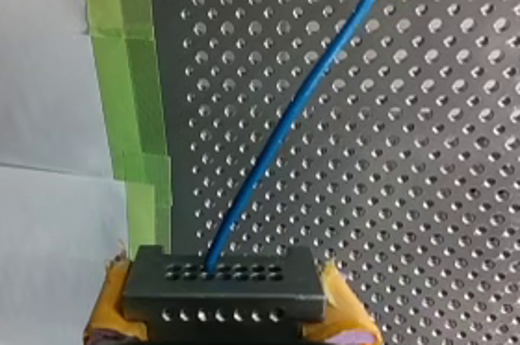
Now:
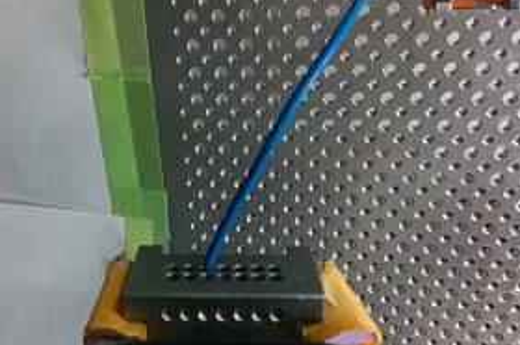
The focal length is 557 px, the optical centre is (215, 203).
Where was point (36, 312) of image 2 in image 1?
[36, 280]
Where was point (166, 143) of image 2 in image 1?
[169, 105]
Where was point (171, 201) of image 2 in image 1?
[175, 166]
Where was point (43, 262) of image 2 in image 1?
[43, 229]
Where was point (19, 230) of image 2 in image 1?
[18, 196]
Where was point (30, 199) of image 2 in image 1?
[29, 163]
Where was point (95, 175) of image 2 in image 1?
[96, 138]
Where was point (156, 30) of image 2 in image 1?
out of view
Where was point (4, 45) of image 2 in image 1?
out of view
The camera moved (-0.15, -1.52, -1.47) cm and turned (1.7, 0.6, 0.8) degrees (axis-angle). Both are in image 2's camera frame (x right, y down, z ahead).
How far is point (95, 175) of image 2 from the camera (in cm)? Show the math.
In image 1: (96, 138)
Lens distortion: small
With the camera's turn undone = (96, 138) rotated by (-1.7, -0.6, -0.8) degrees = (89, 156)
Shift in y = 156 - 175 = -19 px
Pixels from centre = 156 - 203 = -47 px
Depth = (focal length * move down - pixels from centre * move ahead) / shift = (557 * (-1.52) - (-47) * (-1.47)) / (-19) = (-846.64 - 69.09) / (-19) = -915.73 / (-19) = 48.2 cm
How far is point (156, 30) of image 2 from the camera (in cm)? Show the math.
In image 1: out of view, so can't triangulate
Estimated depth: about 41.3 cm
